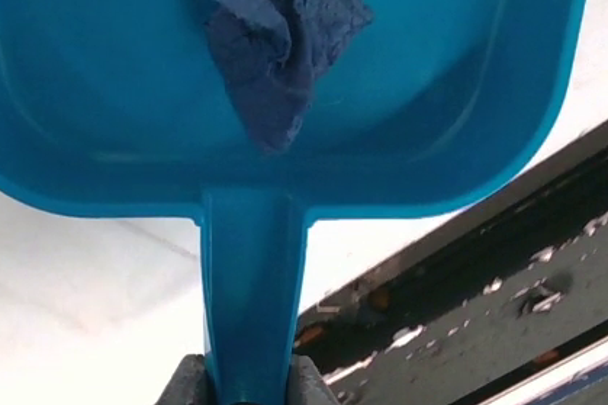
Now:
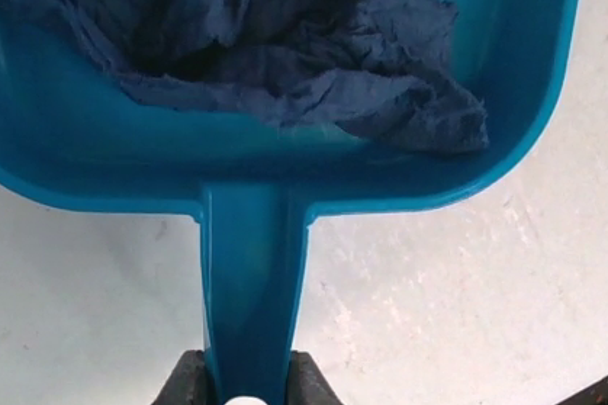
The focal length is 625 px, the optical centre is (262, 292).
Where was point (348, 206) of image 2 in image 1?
moved
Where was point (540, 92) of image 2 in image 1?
moved
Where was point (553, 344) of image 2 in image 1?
out of view
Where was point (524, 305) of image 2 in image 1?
out of view
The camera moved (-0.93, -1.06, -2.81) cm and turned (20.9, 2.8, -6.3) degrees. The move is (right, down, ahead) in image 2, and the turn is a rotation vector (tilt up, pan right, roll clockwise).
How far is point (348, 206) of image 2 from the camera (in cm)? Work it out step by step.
Match in image 1: it moved, so can't triangulate
Estimated depth ≈ 11.6 cm
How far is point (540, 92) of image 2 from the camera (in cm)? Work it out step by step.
Match in image 1: it moved, so can't triangulate
Estimated depth ≈ 11.6 cm
